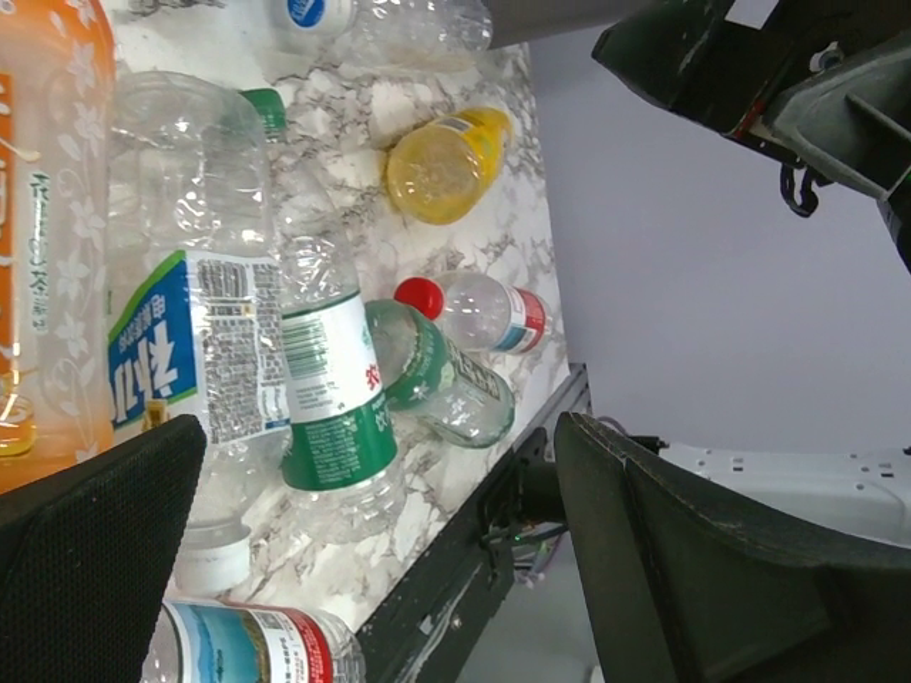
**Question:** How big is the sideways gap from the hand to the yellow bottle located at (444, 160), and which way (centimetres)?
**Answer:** From here, 3.6 centimeters right.

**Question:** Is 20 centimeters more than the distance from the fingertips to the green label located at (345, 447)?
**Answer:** yes

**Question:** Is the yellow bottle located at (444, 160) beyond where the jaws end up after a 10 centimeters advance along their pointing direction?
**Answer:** yes

